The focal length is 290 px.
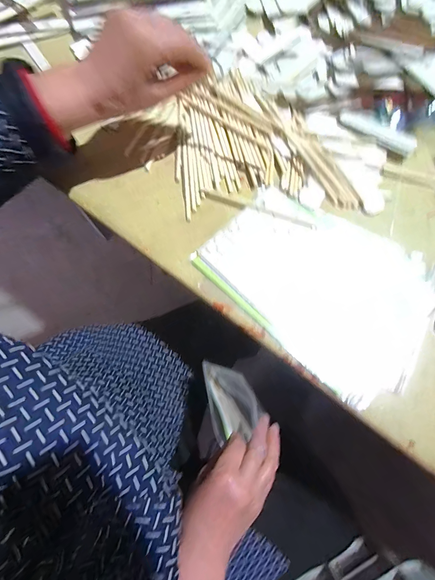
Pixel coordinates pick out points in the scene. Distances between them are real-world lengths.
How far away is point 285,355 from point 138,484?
175 millimetres

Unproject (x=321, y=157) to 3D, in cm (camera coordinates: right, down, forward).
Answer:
(13.3, -16.8, 36.5)

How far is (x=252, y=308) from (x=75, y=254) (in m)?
1.006

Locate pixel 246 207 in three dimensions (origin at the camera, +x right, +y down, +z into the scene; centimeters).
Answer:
(3.5, -10.0, 34.9)

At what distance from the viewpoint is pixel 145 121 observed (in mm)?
400

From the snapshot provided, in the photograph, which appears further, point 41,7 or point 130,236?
point 41,7

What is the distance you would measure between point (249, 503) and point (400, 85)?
1.740 ft

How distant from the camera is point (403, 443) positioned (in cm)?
26.5

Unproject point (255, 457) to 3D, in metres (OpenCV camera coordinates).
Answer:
(0.042, 0.187, 0.310)

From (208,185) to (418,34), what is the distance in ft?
1.140

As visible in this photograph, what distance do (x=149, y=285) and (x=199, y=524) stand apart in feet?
2.973

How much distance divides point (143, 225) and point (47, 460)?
254 mm

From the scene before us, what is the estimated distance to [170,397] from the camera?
449 mm

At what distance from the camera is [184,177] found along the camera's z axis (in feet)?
1.211

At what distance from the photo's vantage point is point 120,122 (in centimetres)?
40.2

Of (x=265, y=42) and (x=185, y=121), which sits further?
(x=265, y=42)

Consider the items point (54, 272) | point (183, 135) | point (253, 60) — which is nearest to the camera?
point (183, 135)

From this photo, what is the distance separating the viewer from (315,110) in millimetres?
385

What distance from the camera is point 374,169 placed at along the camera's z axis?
1.187 ft

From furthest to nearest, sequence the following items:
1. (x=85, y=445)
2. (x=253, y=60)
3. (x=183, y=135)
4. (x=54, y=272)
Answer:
(x=54, y=272) → (x=253, y=60) → (x=183, y=135) → (x=85, y=445)

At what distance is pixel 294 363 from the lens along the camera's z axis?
0.968 feet

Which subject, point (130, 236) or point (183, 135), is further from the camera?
point (183, 135)

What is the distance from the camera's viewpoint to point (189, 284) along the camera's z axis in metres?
0.331
